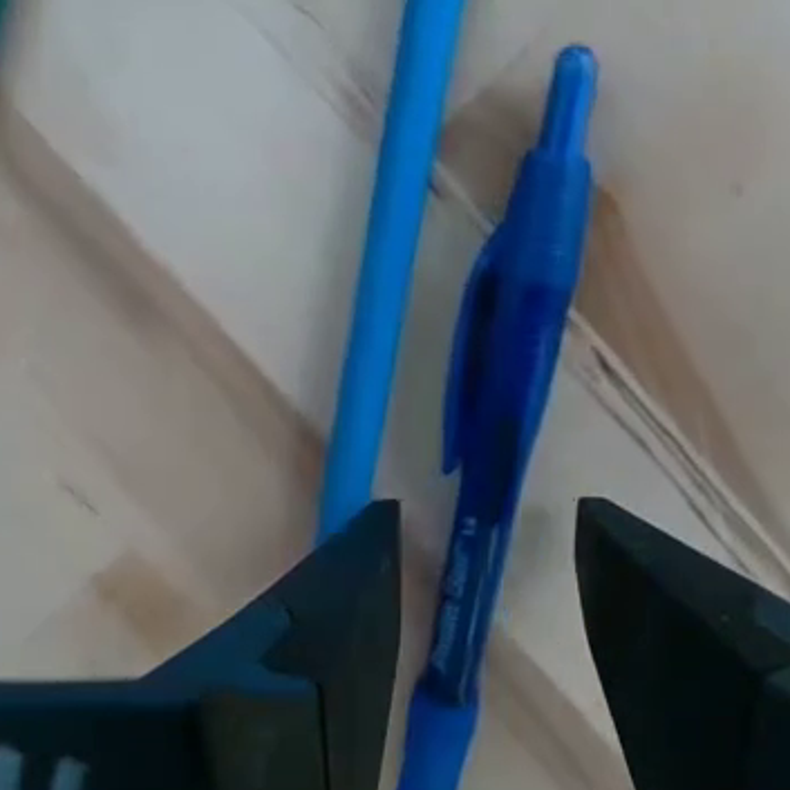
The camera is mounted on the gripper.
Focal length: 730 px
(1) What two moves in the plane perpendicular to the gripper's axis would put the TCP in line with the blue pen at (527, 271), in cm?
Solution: 0.3 right; 3.8 up
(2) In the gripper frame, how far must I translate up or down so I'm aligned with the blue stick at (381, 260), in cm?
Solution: 3.9 up
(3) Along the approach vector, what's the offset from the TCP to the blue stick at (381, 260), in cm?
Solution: 0.9
